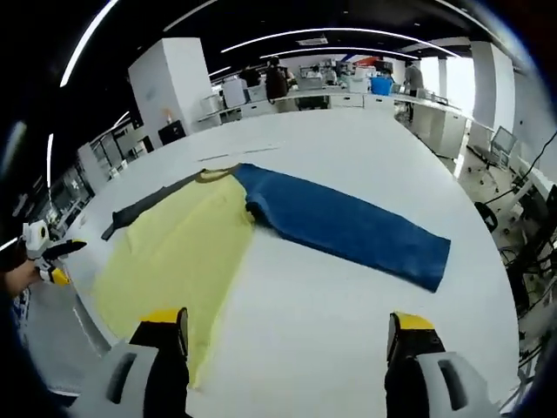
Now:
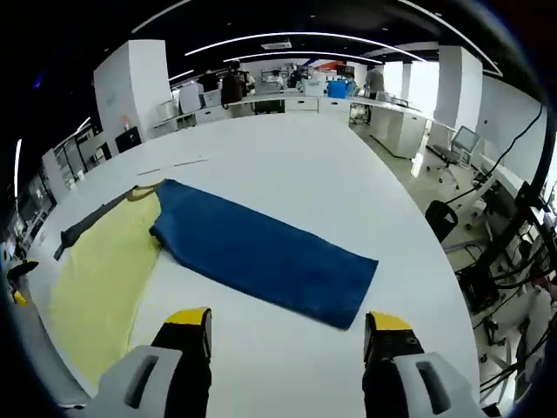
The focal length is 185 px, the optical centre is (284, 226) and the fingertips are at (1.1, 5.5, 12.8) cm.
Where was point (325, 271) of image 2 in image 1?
[413, 245]
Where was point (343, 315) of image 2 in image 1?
[431, 280]
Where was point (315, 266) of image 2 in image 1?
[404, 241]
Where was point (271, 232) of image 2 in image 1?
[365, 213]
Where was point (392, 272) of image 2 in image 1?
[455, 257]
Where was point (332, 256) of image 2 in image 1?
[415, 234]
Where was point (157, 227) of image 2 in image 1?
[258, 203]
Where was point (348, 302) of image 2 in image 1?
[433, 270]
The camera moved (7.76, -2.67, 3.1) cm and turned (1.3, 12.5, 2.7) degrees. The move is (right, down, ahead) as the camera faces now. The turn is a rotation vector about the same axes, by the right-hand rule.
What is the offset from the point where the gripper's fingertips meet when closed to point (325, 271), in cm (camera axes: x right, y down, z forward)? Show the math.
In image 1: (413, 245)
Lens distortion: too large to triangulate
Estimated depth ≈ 19.7 cm
Right of the camera ≈ 4.6 cm
Down from the camera ≈ 5.0 cm
From the fingertips = (right, down, depth) - fingertips = (4.6, 5.0, 19.7) - (1.1, 5.5, 12.8) = (3.5, -0.5, 6.9) cm
Would closing now pinch that exact spot? no
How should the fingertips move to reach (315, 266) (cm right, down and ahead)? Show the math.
In image 1: (404, 241)
Lens distortion: too large to triangulate
Estimated depth ≈ 20.3 cm
Right of the camera = (x - centre x) * depth / focal length = (315 - 284) * 20.3 / 185 = 3.4 cm
Down from the camera = (y - centre y) * depth / focal length = (266 - 226) * 20.3 / 185 = 4.4 cm
From the fingertips = (right, down, depth) - fingertips = (3.4, 4.4, 20.3) - (1.1, 5.5, 12.8) = (2.3, -1.1, 7.5) cm
Would closing now pinch that exact spot? no
